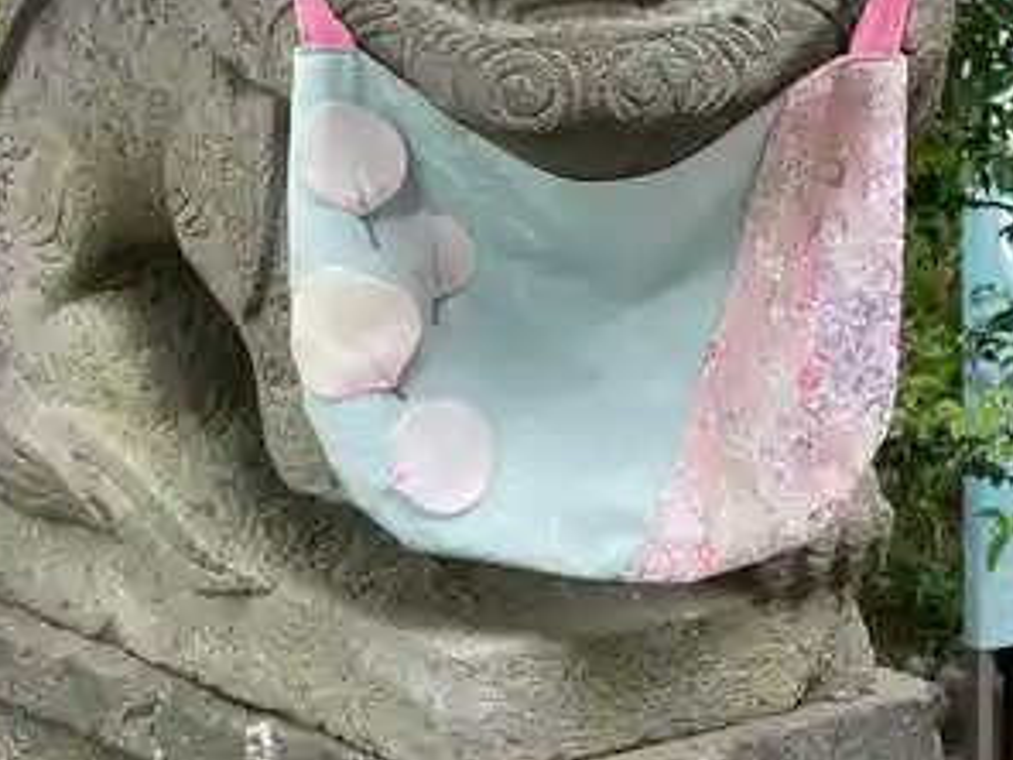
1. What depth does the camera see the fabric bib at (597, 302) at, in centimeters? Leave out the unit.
176.5
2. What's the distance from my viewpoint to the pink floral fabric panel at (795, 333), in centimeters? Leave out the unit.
176.0
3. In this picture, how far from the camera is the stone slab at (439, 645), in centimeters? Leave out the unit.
176.0
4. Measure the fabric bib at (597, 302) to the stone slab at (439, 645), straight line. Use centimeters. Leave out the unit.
22.8
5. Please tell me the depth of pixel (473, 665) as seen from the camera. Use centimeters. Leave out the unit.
175.0
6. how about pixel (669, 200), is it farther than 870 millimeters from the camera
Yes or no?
yes
